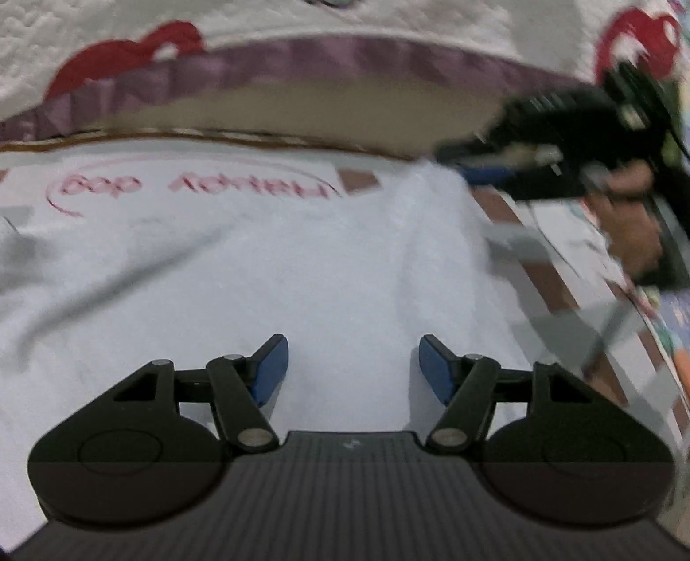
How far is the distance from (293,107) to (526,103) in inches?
9.38

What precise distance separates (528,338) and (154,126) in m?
0.426

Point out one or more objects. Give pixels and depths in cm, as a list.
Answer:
- purple frill (302,61): 26.7 cm
- white garment (267,274): 21.8 cm

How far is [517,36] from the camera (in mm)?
269

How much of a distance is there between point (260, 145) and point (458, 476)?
34.2 cm

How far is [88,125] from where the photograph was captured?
0.245 meters

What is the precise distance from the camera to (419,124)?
1.209 ft

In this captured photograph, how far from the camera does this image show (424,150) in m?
0.410

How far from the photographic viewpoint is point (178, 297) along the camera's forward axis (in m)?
0.185

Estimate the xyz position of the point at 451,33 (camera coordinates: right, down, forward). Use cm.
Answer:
(11.3, -26.1, 26.6)

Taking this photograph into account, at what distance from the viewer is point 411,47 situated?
27.3 centimetres

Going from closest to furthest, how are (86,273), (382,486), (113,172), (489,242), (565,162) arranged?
(382,486)
(86,273)
(565,162)
(113,172)
(489,242)

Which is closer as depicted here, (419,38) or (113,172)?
(113,172)

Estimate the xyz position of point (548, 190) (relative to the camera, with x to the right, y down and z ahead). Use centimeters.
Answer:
(17.3, -7.5, 23.6)

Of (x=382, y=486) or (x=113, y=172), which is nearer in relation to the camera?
(x=382, y=486)

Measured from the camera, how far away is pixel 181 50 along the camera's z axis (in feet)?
0.746

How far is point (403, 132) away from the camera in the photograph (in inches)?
14.85

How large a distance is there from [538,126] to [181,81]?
0.315m
